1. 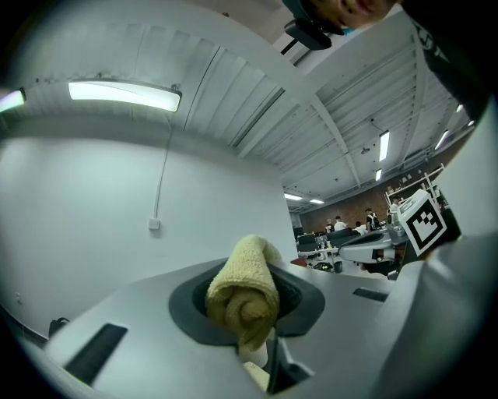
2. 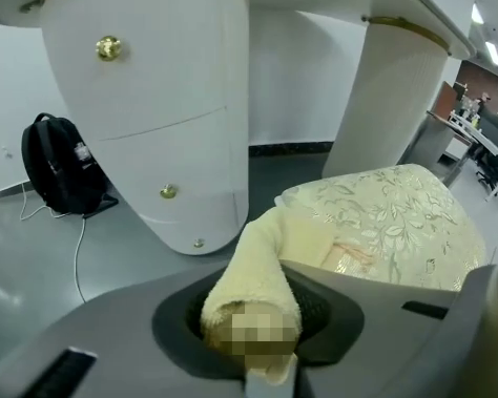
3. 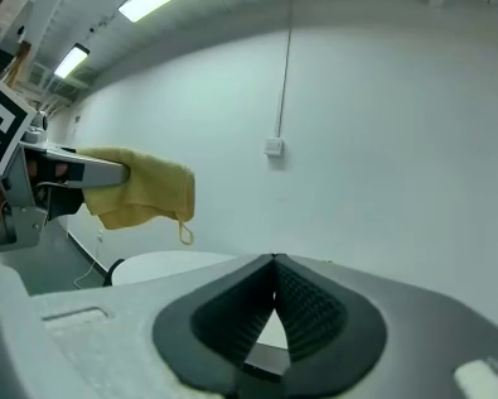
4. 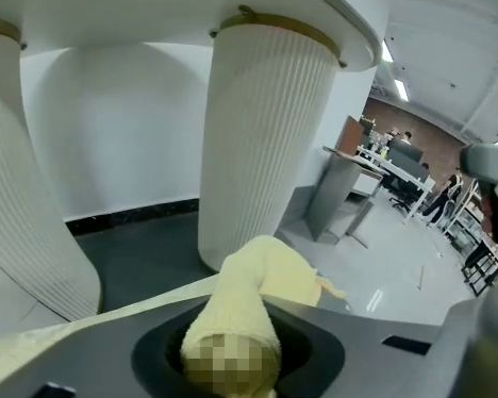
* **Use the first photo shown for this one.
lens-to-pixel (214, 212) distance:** 118.7 cm.
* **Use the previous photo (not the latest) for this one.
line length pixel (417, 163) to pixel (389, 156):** 13.4 cm.
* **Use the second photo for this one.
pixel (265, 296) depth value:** 6.7 cm.
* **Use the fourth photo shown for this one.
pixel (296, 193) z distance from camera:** 131.6 cm.
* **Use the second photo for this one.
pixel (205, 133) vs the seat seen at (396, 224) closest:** The seat seen at (396, 224).
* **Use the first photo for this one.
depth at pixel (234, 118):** 130.9 cm.
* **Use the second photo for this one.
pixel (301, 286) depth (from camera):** 7.8 cm.
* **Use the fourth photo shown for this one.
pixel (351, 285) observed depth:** 104.0 cm.
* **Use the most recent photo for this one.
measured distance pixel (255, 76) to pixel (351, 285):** 142.7 cm.
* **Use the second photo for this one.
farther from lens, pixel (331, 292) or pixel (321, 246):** Pixel (321, 246).
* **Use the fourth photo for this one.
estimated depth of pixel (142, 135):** 52.0 cm.
